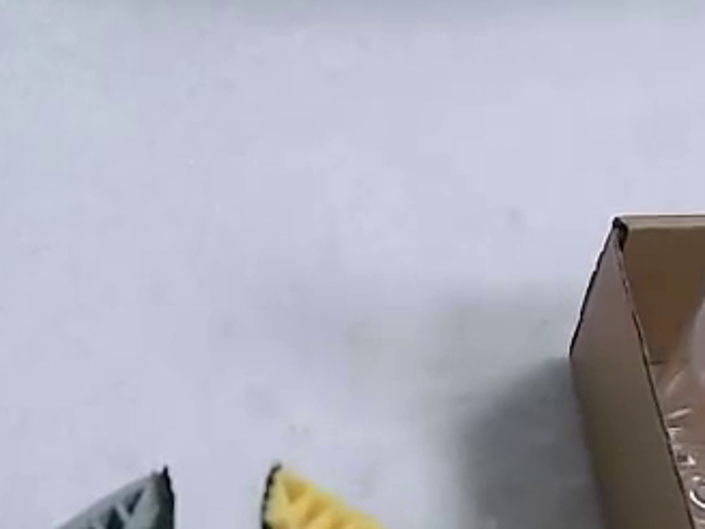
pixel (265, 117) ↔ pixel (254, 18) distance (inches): 2.5
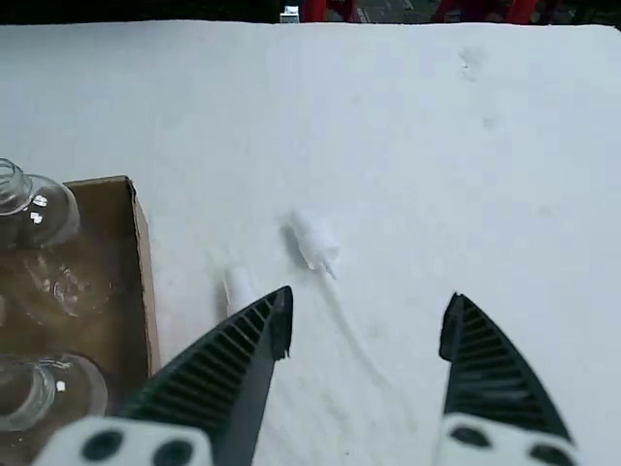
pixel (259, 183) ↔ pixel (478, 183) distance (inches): 6.9
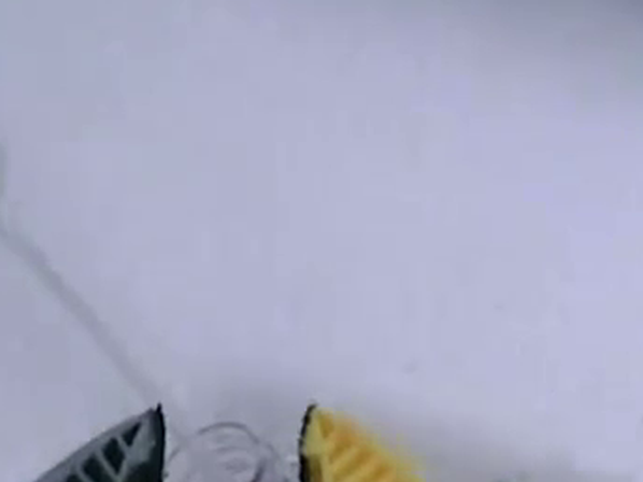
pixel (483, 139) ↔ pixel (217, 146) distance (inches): 4.3
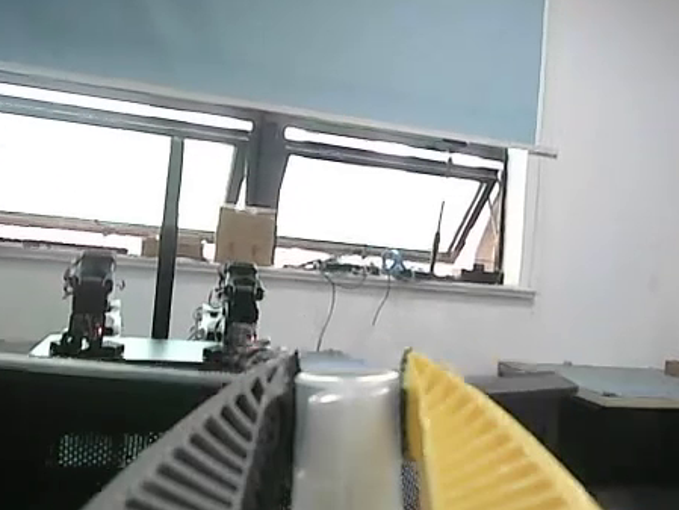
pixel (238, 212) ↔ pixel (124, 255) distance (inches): 14.7
